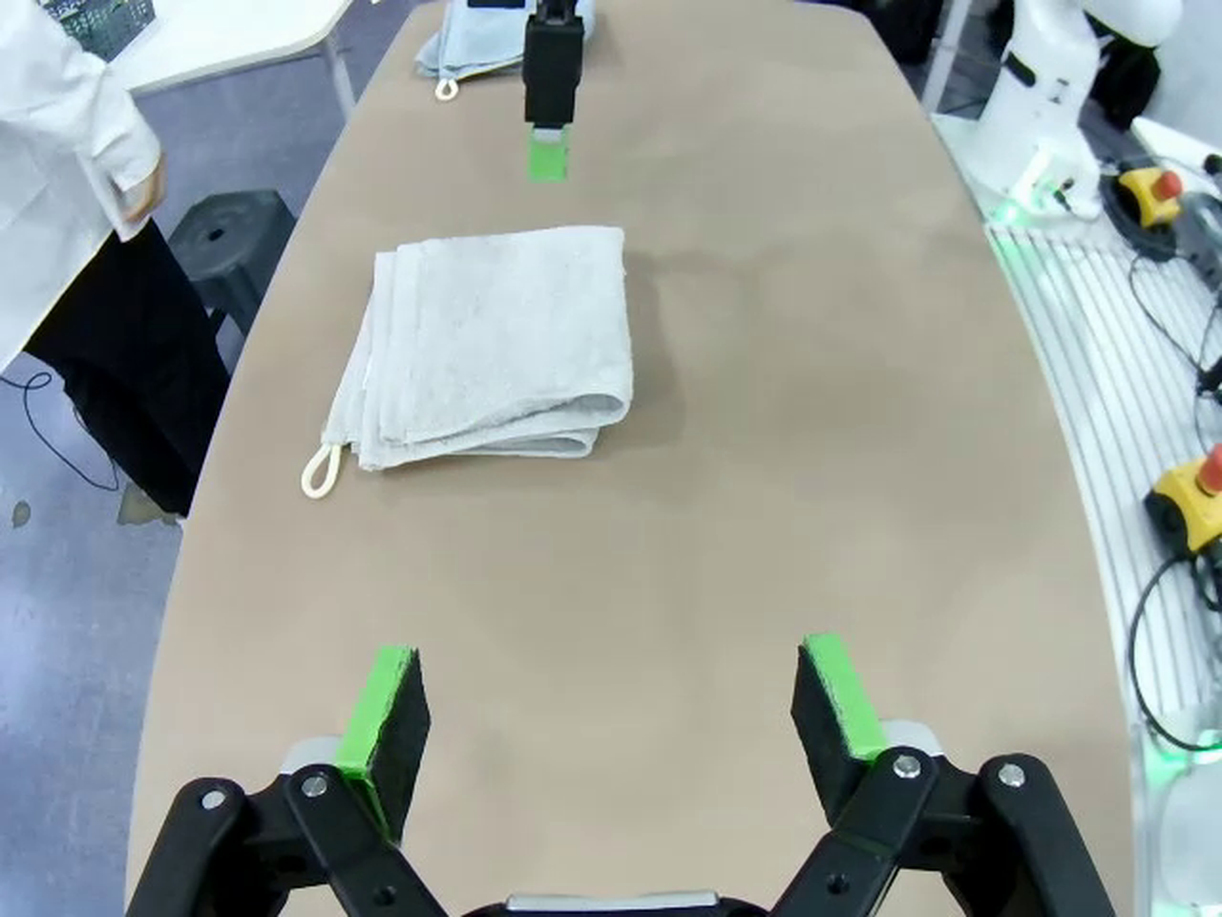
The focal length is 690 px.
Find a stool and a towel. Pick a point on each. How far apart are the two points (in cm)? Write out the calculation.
Stool: pixel (231, 237), depth ≈ 119.7 cm
Towel: pixel (493, 348), depth ≈ 45.3 cm
Offset across the image ≈ 78.4 cm
Depth offset = 119.7 - 45.3 = 74.4 cm
Distance = sqrt(offset across the image^2 + depth offset^2) = sqrt(78.4^2 + 74.4^2) = 108.1 cm
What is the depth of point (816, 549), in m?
0.386
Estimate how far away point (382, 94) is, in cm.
63.2
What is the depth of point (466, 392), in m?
0.436
